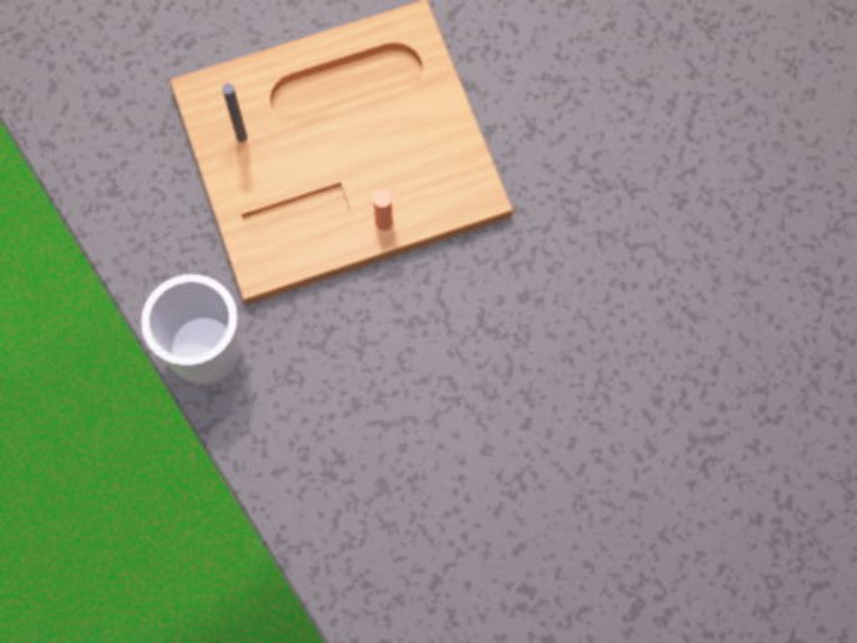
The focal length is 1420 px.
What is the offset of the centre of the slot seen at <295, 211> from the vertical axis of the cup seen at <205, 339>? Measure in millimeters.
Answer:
Roughly 91 mm
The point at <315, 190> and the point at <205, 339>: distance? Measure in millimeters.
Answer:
Roughly 104 mm
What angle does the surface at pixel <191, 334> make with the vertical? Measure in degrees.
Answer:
Roughly 89 degrees
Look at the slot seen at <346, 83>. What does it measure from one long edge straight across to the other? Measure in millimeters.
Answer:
Roughly 34 mm
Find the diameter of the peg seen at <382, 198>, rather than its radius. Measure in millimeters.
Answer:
Roughly 10 mm
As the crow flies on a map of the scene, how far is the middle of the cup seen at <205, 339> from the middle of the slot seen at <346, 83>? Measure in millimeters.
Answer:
Roughly 174 mm
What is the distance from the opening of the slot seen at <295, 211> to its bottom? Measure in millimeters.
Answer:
Roughly 5 mm
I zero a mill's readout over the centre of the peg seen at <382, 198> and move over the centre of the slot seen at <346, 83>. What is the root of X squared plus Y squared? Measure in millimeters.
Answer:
Roughly 89 mm
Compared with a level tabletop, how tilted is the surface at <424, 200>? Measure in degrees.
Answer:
Roughly 0 degrees
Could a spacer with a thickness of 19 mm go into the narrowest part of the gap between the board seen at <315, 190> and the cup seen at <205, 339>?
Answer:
Nope
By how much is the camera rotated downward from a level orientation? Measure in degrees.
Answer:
Roughly 71 degrees
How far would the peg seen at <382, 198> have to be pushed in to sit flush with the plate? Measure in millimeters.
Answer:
Roughly 33 mm
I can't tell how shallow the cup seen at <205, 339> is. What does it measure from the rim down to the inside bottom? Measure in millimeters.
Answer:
Roughly 46 mm
